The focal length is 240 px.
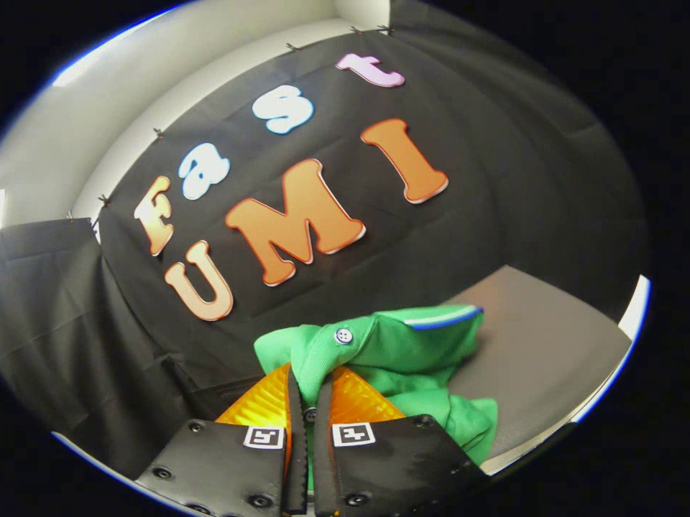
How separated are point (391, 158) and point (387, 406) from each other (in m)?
0.736

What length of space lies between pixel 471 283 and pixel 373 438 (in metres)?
0.747

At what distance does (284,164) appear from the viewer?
70.3cm

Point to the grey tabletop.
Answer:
(547,352)

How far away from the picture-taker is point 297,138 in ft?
2.270

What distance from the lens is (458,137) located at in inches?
24.77

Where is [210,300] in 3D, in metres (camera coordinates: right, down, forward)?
(-0.524, 0.188, 0.803)

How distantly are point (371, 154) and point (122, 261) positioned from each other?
1312mm

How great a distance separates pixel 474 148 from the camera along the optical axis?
2.058ft

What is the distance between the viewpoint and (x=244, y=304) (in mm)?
780

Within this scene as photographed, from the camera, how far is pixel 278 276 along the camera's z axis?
2.437 feet

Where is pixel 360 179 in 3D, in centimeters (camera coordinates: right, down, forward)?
(5.3, -27.5, 68.4)

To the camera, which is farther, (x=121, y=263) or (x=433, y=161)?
(x=121, y=263)

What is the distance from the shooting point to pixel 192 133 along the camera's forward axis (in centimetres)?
75.1

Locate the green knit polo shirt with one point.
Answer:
(396, 352)

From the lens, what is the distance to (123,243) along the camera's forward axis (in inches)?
33.21

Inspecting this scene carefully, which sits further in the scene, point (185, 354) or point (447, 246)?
point (185, 354)

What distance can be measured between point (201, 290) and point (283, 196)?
53.6cm
